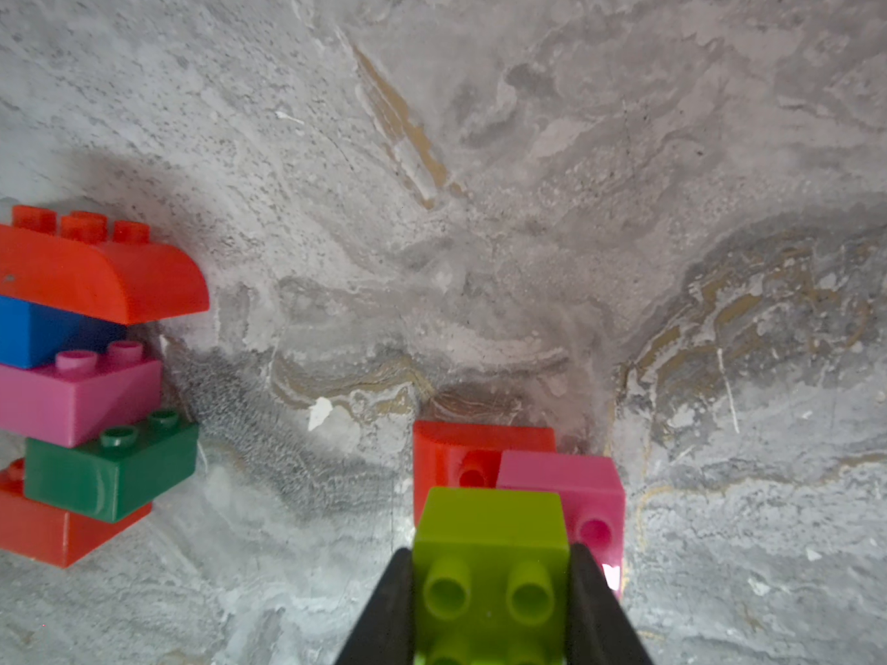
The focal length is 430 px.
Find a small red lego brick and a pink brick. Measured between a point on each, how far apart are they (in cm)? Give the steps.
Small red lego brick: pixel (128, 280), depth: about 12.7 cm
Pink brick: pixel (59, 401), depth: about 13.1 cm
Offset across the image: about 4.2 cm
Depth offset = 13.1 - 12.7 = 0.4 cm
Straight-line distance = sqrt(offset across the image^2 + depth offset^2) = sqrt(4.2^2 + 0.4^2) = 4.2 cm
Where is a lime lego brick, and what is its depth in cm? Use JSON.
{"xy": [490, 549], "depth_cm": 8.1}
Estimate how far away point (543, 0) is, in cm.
12.9
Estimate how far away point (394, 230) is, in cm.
14.3
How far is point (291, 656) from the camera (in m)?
0.17
